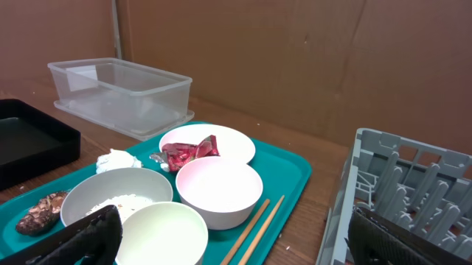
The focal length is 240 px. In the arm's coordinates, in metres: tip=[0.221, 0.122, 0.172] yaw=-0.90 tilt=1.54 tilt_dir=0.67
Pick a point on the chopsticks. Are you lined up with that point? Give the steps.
Chopsticks: pixel (251, 224)
Where the gripper would land, going straight down: below the image
Offset right in the image ≈ 0.044 m
Offset up in the image ≈ 0.164 m
Image right, in the arm's axes = (cos(yaw), sin(yaw)) = (cos(-0.90), sin(-0.90)) = (0.622, -0.783)
Image up, in the arm's axes = (-sin(yaw), cos(yaw)) = (0.783, 0.622)
Move = offset right × image right + offset up × image up = 0.044 × (0.622, -0.783) + 0.164 × (0.783, 0.622) = (0.156, 0.068) m
Goal = tip + move = (0.221, 0.122) + (0.156, 0.068) = (0.377, 0.190) m
Distance to move = √(0.156² + 0.068²) = 0.170 m
Lined up (within 0.02 m)? 0.170 ≥ 0.02, so no
